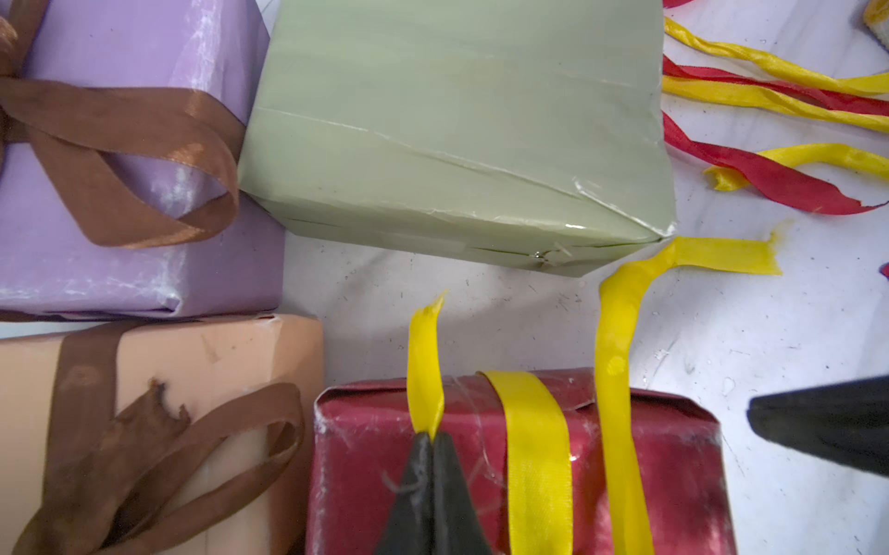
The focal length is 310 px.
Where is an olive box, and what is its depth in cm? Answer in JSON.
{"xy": [457, 120], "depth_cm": 12.6}
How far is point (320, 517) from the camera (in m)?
0.093
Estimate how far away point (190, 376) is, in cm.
10.7
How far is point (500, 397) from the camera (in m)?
0.109
